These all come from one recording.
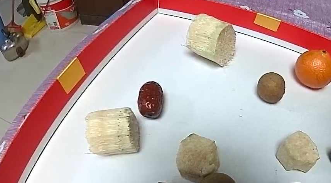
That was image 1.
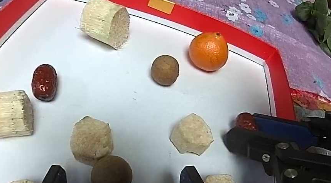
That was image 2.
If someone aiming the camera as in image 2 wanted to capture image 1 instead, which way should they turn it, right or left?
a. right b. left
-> b
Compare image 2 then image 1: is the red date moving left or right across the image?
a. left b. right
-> b
